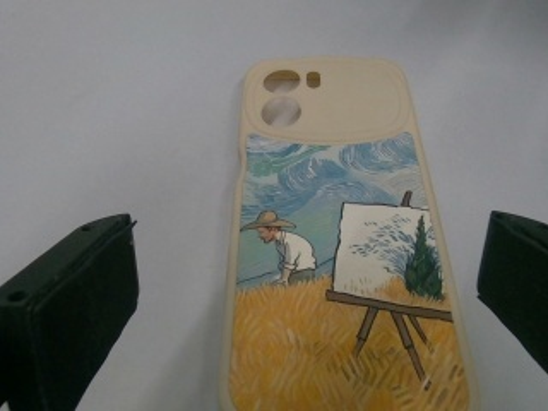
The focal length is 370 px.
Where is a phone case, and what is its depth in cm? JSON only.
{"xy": [343, 333], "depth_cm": 12.2}
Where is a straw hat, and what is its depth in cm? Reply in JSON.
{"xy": [268, 220], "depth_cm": 14.5}
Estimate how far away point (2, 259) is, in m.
0.156
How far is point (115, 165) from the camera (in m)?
0.178
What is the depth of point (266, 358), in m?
0.119
